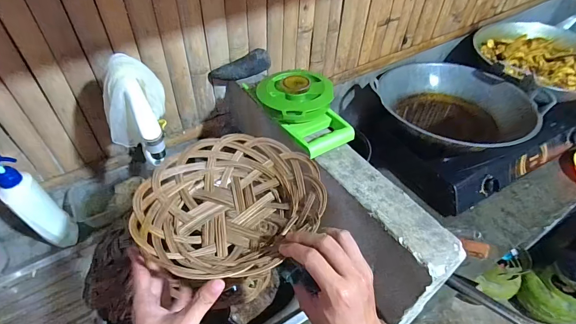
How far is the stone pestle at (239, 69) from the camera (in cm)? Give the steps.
Endpoints: (209, 82), (269, 55)
Actual size ~ 14.8 cm
Size in the image = sqrt((269 - 209)**2 + (82 - 55)**2) = 66 px
Focal length ~ 320 px
Depth = focal length * actual size / size in the image = 320 * 14.8 / 66 = 71.8 cm
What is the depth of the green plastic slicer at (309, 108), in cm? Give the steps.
Endpoints: (276, 72), (343, 145)
Actual size ~ 18.4 cm
Size in the image = sqrt((343 - 276)**2 + (145 - 72)**2) = 99 px
Depth = focal length * actual size / size in the image = 320 * 18.4 / 99 = 59.5 cm
